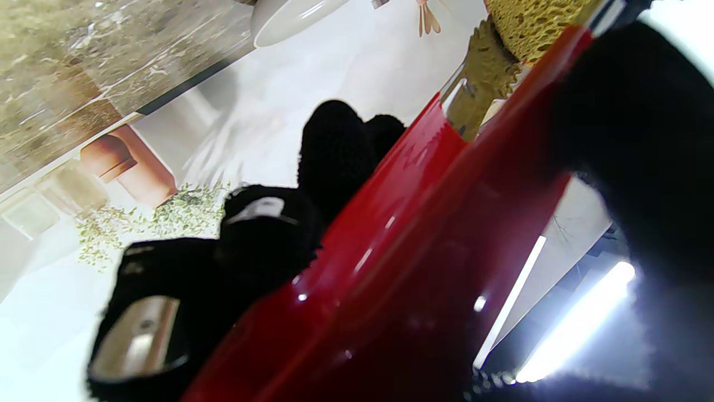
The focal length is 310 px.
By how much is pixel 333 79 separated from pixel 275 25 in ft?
1.097

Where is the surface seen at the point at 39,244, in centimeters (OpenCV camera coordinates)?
(-58.2, 8.4, 56.7)

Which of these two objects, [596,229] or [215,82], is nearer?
[215,82]

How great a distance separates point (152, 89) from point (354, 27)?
1.534ft

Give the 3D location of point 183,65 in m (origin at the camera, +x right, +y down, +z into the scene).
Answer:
(-0.226, -0.187, 0.420)

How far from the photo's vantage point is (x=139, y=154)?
597 millimetres

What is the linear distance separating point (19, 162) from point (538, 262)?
1.276m

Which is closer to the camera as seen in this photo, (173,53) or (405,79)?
(173,53)

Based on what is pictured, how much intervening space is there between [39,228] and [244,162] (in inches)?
15.41

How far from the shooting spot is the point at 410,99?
0.784 meters

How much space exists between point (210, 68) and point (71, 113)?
0.312m

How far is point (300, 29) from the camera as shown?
0.498m

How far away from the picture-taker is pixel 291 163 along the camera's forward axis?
0.718m

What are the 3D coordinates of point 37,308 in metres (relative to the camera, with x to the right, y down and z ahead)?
(-0.606, 0.212, 0.585)

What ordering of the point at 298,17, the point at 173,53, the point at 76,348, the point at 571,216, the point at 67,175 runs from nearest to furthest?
the point at 173,53, the point at 298,17, the point at 67,175, the point at 76,348, the point at 571,216

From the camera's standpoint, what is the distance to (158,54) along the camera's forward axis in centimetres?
31.6

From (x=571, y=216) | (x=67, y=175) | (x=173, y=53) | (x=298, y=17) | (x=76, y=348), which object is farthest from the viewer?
(x=571, y=216)

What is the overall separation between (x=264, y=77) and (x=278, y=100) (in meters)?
0.055

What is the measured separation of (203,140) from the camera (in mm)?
636

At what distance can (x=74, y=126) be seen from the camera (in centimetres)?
38.5

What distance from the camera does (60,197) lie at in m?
0.564

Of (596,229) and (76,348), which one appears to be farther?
(596,229)

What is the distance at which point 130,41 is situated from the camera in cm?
25.2
